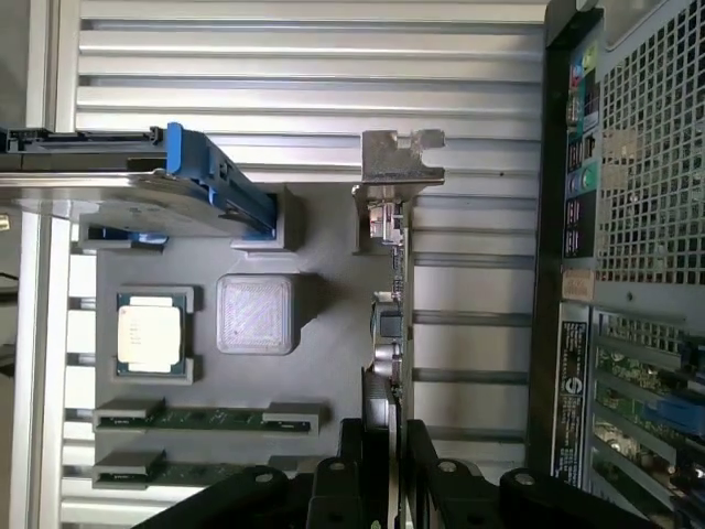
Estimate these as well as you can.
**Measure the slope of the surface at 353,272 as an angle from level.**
around 1°

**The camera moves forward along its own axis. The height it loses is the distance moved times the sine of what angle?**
around 86°

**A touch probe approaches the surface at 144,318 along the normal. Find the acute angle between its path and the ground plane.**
around 89°

